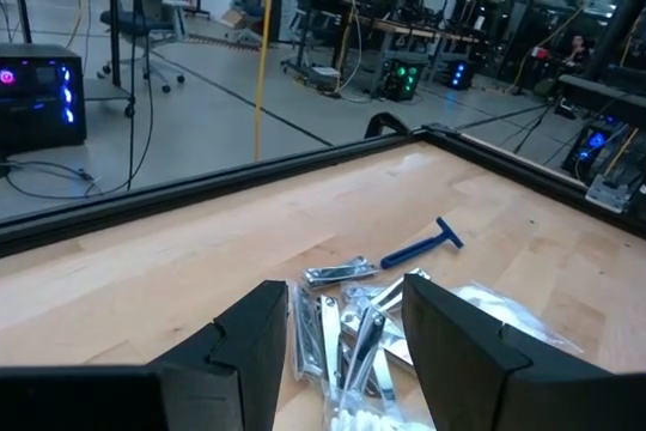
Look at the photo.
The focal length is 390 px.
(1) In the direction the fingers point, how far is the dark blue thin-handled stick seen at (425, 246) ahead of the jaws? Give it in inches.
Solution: around 10.4 in
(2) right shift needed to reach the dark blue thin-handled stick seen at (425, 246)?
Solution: yep
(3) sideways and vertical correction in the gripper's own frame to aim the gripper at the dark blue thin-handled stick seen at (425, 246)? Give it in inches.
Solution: right: 4.3 in; down: 4.1 in
